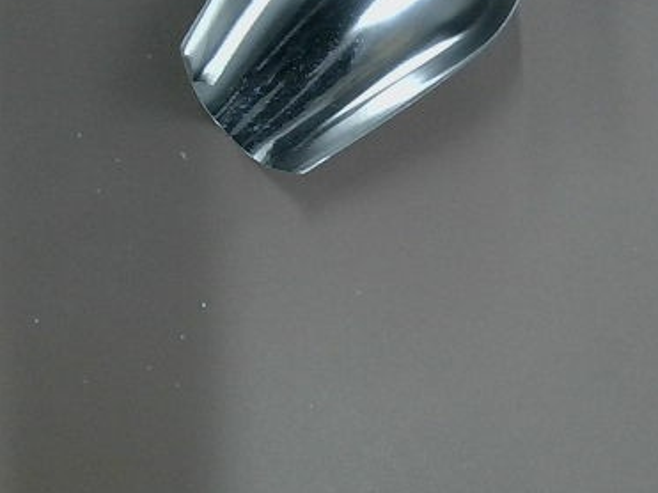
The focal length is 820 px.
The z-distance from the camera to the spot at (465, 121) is 333 mm.
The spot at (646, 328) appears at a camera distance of 335 mm.
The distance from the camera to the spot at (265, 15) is 313 mm.
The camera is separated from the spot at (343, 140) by 316 mm.
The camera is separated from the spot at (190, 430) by 349 mm.
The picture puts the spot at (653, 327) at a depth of 335 mm.
